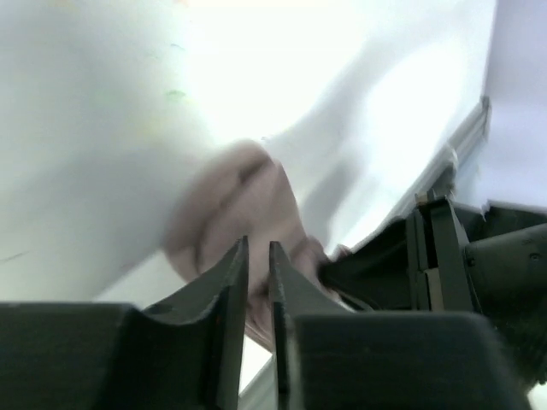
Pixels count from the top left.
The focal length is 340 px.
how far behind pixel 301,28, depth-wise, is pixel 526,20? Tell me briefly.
Around 28.2 cm deeper.
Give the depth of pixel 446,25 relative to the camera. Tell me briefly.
Depth: 35.4 cm.
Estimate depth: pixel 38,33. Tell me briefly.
About 10.7 cm.
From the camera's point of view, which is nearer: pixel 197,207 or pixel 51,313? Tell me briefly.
Pixel 51,313.
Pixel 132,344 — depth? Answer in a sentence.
I'd estimate 3.8 cm.
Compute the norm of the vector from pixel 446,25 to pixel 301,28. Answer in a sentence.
It's about 25.0 cm.
